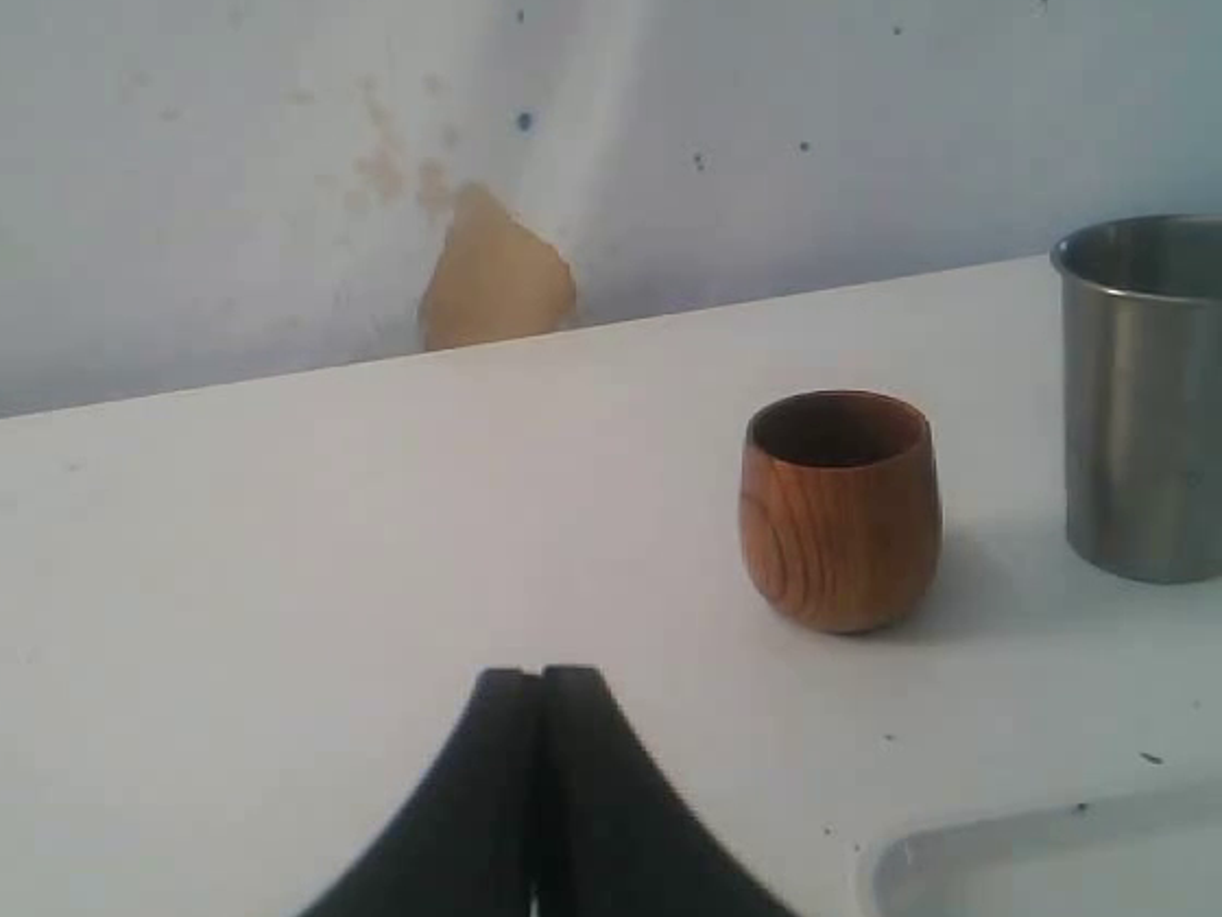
[INFO] the steel tumbler seen at (1146, 402) depth (m): 0.374
[INFO] viewer distance to the brown wooden cup seen at (841, 514) (m): 0.378
[INFO] the brown wooden cup seen at (841, 514) width (m): 0.072
[INFO] the white tray seen at (917, 870) z-depth (m): 0.314
